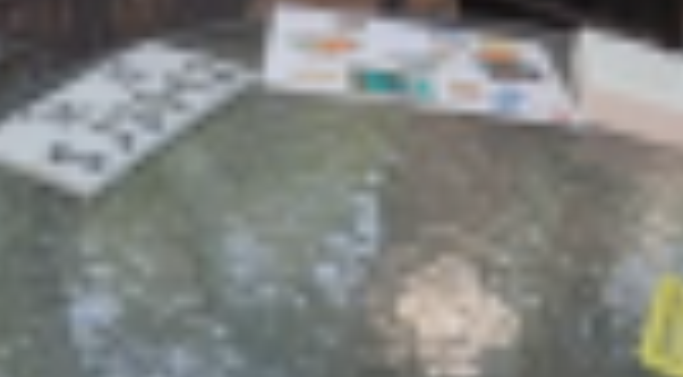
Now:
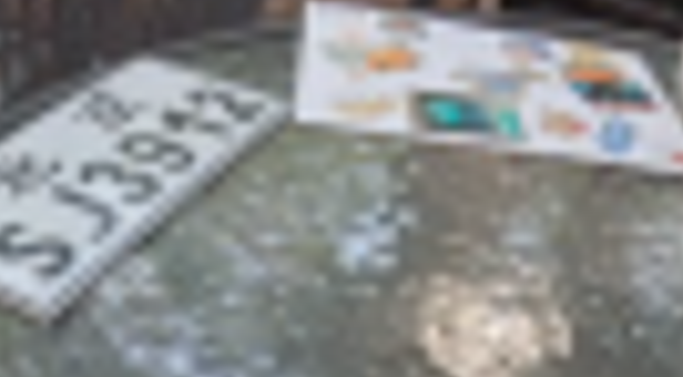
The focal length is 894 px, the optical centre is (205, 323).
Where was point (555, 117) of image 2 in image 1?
[460, 85]
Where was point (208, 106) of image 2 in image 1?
[193, 73]
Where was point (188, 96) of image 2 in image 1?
[183, 69]
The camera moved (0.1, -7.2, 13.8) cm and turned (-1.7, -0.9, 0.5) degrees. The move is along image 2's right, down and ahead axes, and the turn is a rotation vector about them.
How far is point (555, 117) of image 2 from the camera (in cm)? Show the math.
Same point in image 1: (460, 85)
Lens distortion: too large to triangulate
Depth by eye ≈ 41.6 cm
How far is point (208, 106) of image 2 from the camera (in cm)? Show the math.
Same point in image 1: (193, 73)
Lens distortion: too large to triangulate
Depth by eye ≈ 40.2 cm
